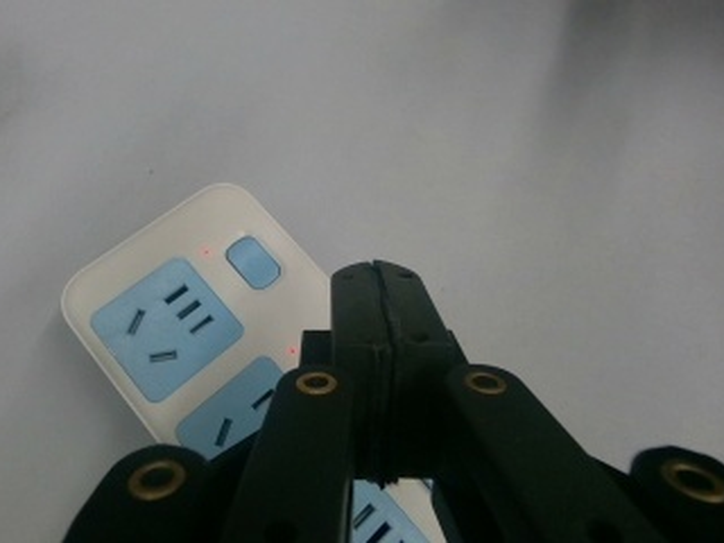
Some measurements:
Operator: Need depth of the outermost blue socket at (166, 329) from the camera. A rough figure will do.
Robot: approx. 144 mm
Operator: When you look at this photo, can you tell me which of the two, the small blue switch at (254, 261) or the point at (544, 259), is positioned farther away from the camera that took it?
Robot: the point at (544, 259)
Operator: camera-to-point at (636, 71) minus camera-to-point at (510, 342)? A rough figure will do.
Robot: approx. 69 mm
Operator: Tell me: the point at (394, 403) or the point at (182, 50), which is nearer the camera?
Robot: the point at (394, 403)
Operator: Depth to the point at (440, 188), please. A rough figure will do.
Robot: approx. 216 mm
